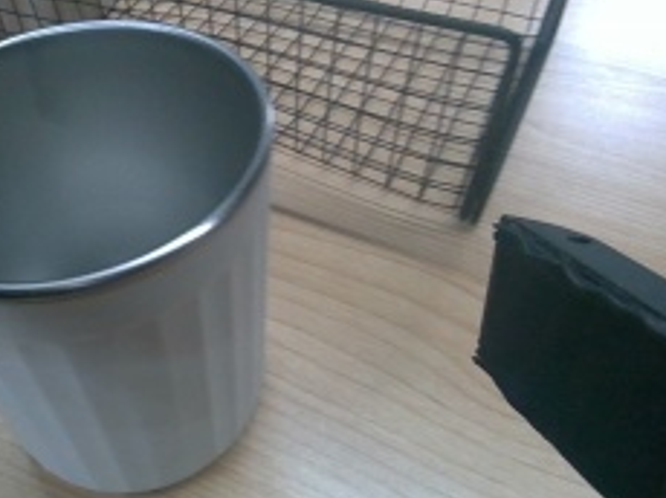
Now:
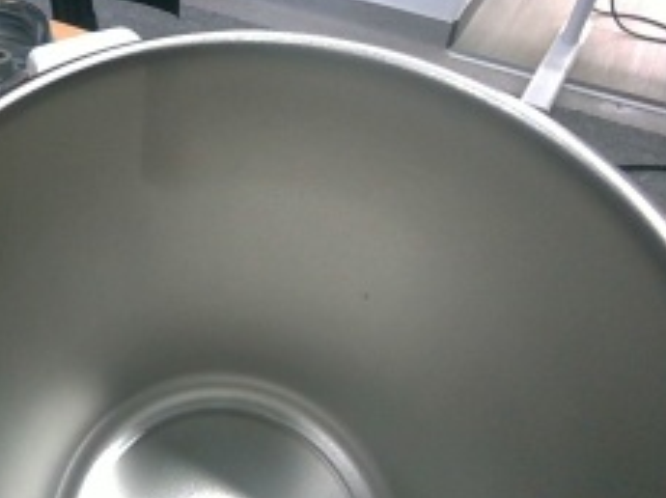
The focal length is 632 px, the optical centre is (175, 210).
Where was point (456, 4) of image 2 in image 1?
out of view
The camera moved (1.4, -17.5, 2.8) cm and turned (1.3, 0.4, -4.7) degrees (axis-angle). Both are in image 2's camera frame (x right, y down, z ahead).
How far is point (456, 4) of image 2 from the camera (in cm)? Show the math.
Match in image 1: out of view, so can't triangulate
Depth by eye ≈ 166.1 cm
